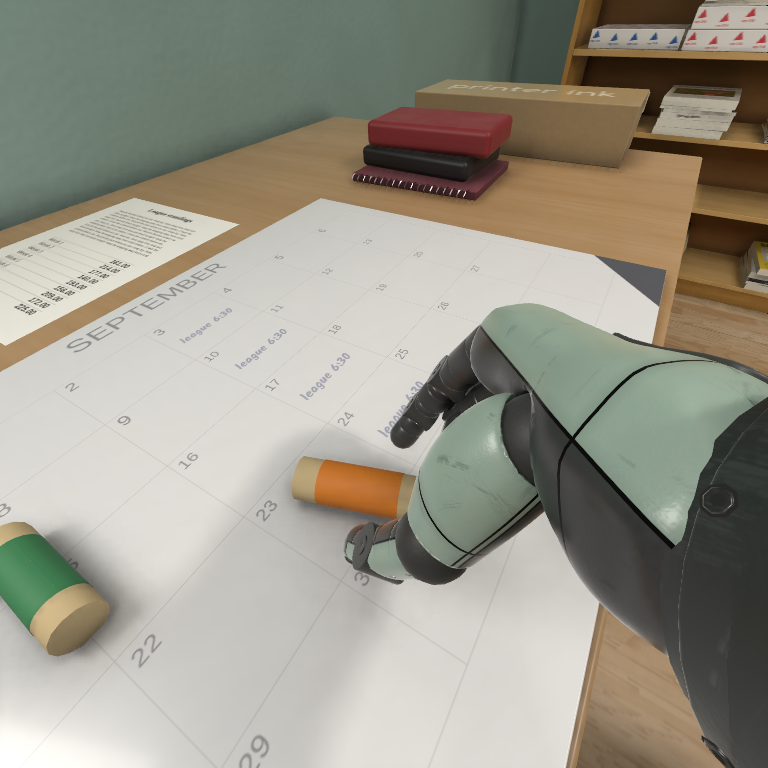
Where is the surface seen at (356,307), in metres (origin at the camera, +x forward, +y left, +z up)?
(0.358, 0.025, 0.069)

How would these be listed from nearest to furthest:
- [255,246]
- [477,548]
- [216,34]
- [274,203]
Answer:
[477,548] < [255,246] < [274,203] < [216,34]

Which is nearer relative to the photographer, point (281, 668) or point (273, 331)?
point (281, 668)

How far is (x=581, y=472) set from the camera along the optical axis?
2.49 inches

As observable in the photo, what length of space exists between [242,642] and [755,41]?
1924mm

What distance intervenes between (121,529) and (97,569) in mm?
21

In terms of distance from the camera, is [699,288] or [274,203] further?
[699,288]

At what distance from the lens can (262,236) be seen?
0.47 m

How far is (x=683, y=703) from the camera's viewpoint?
2.412 ft

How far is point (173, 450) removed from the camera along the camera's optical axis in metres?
0.25

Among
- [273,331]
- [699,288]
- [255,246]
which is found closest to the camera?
[273,331]

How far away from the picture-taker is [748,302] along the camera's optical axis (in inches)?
62.55

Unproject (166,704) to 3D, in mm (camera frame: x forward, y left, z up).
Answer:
(160, 88, -130)

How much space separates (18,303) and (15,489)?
25.4cm

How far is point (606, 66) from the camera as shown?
5.229 feet

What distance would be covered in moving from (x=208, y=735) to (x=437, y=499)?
0.15m

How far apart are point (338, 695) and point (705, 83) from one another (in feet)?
7.19

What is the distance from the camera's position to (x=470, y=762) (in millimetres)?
145

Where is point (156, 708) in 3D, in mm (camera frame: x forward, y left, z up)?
(159, 92, -131)

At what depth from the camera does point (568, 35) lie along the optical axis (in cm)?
161.6

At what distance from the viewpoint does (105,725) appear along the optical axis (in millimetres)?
155

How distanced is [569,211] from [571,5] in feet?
5.67

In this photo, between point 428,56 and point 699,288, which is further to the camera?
point 699,288
